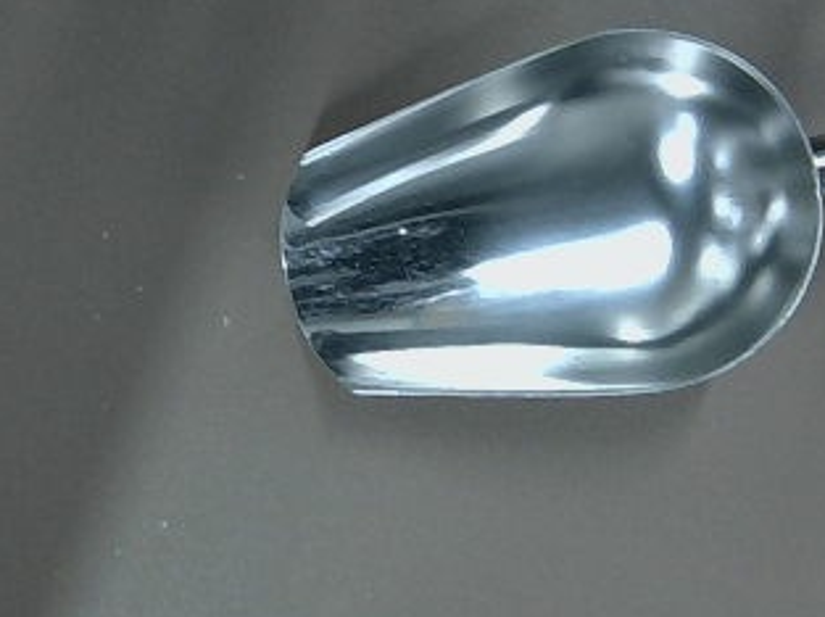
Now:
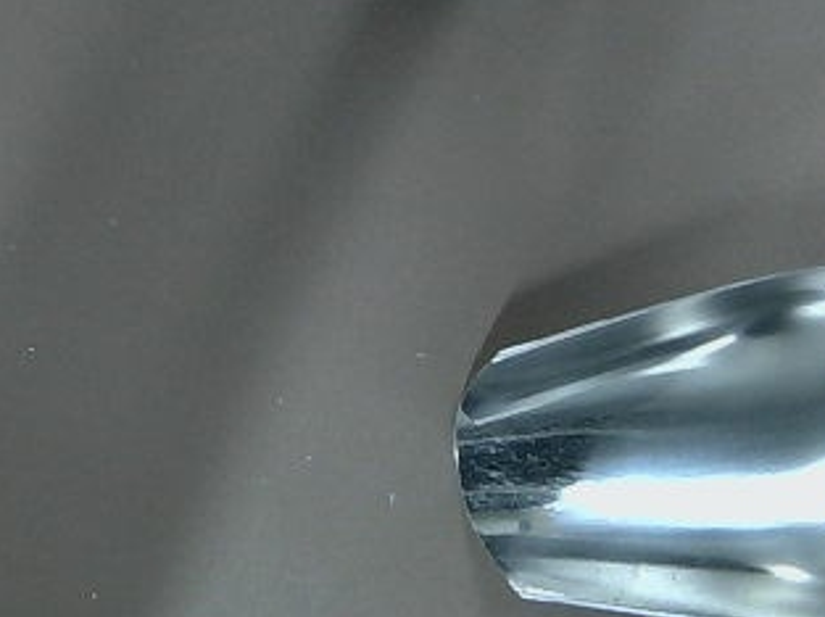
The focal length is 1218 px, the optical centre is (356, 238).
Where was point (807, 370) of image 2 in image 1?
[616, 136]
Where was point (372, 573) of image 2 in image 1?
[216, 395]
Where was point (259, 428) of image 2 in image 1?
[89, 263]
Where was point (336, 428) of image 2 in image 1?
[165, 255]
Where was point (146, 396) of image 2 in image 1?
out of view
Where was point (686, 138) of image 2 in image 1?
out of view
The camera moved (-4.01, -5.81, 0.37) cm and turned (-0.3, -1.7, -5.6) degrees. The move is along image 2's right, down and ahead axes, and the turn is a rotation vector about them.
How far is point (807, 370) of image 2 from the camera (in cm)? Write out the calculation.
Same point in image 1: (616, 136)
Lens distortion: small
Corrected for the turn = (616, 136) rotated by (0.3, 1.7, 5.6) degrees = (663, 157)
Disparity in y = 157 - 370 = -213 px
Pixels from centre = 157 - 238 = -81 px
Depth = (focal length × move down - pixels from centre × move ahead) / disparity = (1218 × (-5.81) - (-81) × 0.37) / (-213) = (-7076.58 - (-29.97)) / (-213) = -7046.61 / (-213) = 33.1 cm
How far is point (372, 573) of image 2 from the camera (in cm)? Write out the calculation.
Same point in image 1: (216, 395)
Lens distortion: small
Corrected for the turn = (216, 395) rotated by (0.3, 1.7, 5.6) degrees = (238, 375)
Disparity in y = 375 - 573 = -198 px
Pixels from centre = 375 - 238 = 137 px
Depth = (focal length × move down - pixels from centre × move ahead) / disparity = (1218 × (-5.81) - 137 × 0.37) / (-198) = (-7076.58 - 50.69) / (-198) = -7127.27 / (-198) = 36.0 cm
